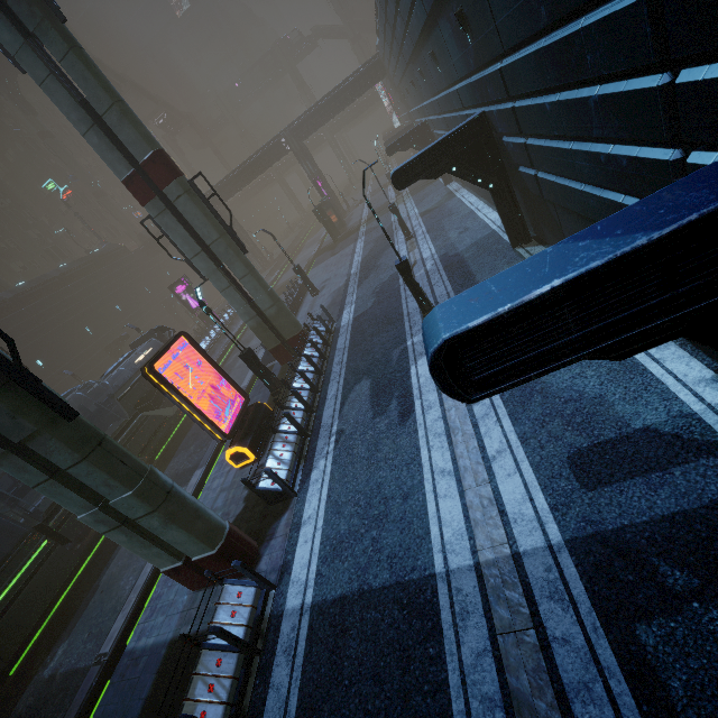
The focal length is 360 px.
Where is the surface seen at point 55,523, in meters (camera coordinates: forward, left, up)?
(14.85, 12.55, -6.80)

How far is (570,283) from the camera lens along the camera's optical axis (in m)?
2.43

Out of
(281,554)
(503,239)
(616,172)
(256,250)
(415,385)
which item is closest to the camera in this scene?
(616,172)

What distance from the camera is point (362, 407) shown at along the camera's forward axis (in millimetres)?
11750

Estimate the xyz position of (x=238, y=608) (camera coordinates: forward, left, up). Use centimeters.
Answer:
(773, 260, -537)

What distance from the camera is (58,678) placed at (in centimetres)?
1171

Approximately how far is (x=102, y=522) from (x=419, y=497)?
7035mm

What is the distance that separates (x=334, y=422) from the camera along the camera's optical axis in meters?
12.0

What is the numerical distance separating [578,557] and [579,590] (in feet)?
1.55

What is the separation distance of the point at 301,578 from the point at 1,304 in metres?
41.7

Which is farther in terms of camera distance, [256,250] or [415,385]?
[256,250]

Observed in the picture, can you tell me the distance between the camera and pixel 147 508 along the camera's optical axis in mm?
7605

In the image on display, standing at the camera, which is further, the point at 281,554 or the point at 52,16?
the point at 52,16

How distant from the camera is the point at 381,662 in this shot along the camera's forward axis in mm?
5875

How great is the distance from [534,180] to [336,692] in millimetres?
12822

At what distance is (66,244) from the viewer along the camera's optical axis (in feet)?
176

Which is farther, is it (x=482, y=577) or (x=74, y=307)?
(x=74, y=307)

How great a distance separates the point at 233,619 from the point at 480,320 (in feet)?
27.4

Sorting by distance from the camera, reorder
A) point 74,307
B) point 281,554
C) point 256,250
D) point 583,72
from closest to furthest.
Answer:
point 583,72 < point 281,554 < point 74,307 < point 256,250

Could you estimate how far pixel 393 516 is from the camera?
7.89 metres

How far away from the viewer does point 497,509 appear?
6695 mm

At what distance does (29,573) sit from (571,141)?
21.9m

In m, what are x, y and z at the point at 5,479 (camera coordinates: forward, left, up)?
(27.89, 27.50, -9.37)
